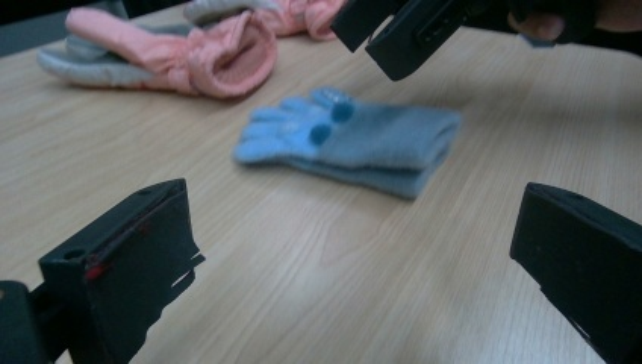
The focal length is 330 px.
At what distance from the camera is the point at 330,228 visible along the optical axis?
17.4 centimetres

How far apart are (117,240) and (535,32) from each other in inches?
9.33

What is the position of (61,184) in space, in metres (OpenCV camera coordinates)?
(-0.166, 0.001, 0.208)

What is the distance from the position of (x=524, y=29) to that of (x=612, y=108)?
0.116 meters

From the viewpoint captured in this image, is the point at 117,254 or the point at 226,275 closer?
the point at 117,254

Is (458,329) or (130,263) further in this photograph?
(458,329)

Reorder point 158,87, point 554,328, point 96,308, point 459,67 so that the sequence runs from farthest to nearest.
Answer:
point 459,67 > point 158,87 > point 554,328 > point 96,308

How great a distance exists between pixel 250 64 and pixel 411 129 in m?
0.167

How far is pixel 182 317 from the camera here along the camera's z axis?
0.140 m

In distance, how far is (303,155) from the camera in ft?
0.667

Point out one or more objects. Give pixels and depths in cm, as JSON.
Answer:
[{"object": "blue glove", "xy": [356, 144], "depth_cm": 19.6}]

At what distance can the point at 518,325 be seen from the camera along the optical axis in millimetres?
133

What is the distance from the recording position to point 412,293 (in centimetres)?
14.5

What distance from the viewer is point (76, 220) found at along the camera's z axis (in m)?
0.184

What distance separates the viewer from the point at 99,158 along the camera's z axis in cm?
22.7

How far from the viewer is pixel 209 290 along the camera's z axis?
150 mm

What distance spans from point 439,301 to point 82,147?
0.257 meters

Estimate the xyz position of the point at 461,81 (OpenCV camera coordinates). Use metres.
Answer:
(0.125, -0.091, 0.293)
